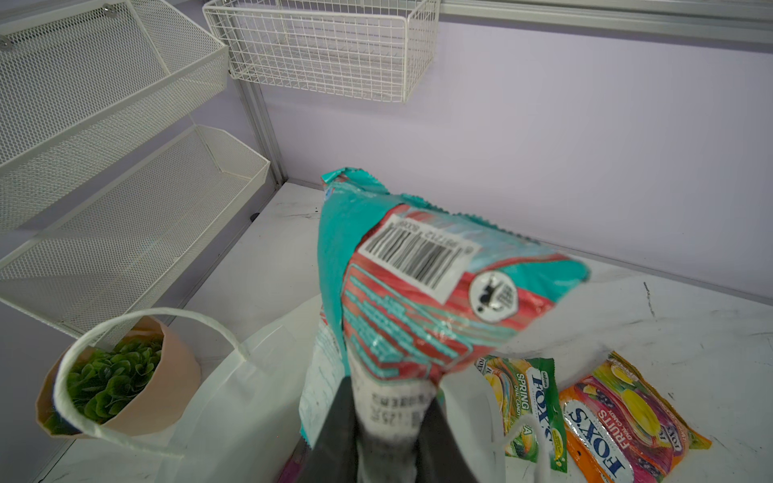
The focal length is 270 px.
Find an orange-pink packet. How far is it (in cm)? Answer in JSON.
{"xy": [618, 426], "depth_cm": 37.2}
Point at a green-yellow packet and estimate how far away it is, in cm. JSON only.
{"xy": [531, 405], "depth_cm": 38.4}
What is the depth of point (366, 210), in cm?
9.4
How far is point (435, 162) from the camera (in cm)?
57.3
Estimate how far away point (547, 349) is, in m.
0.462
